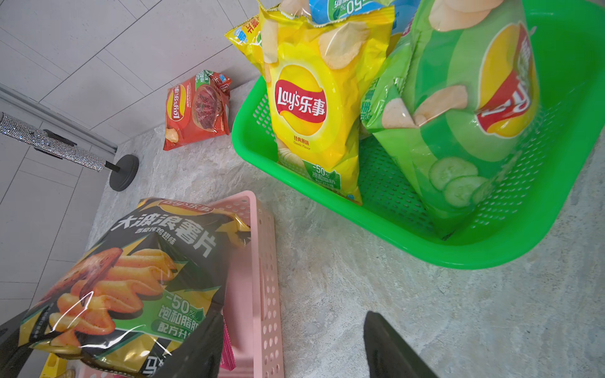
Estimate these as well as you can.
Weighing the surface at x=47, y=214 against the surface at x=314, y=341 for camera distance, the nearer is the surface at x=314, y=341.
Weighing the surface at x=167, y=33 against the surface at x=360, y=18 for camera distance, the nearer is the surface at x=360, y=18.
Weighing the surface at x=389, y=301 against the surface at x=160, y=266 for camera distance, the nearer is the surface at x=160, y=266.
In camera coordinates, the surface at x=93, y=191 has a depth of 72.5cm.
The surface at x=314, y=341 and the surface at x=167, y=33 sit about 61.8cm from each other.
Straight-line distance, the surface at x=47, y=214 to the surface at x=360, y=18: 91.9cm.
